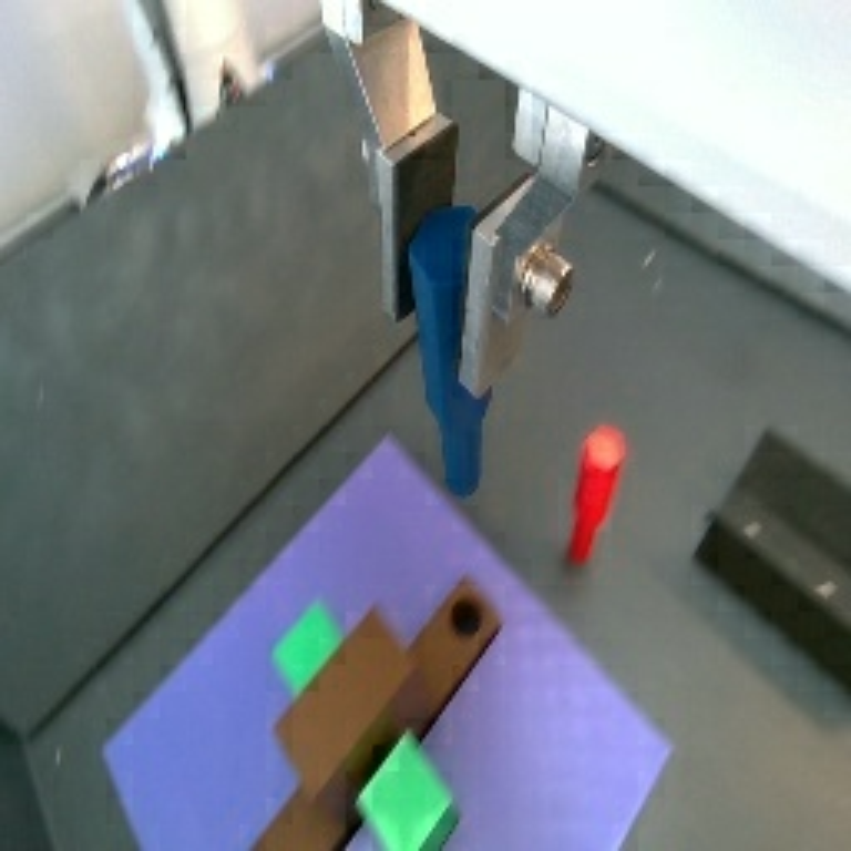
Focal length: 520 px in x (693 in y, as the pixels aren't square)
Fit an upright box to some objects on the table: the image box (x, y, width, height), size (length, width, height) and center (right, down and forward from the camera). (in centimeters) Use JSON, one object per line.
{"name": "red peg", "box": [568, 426, 57, 139], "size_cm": [2.4, 2.3, 10.1], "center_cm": [11.0, 4.1, 35.1]}

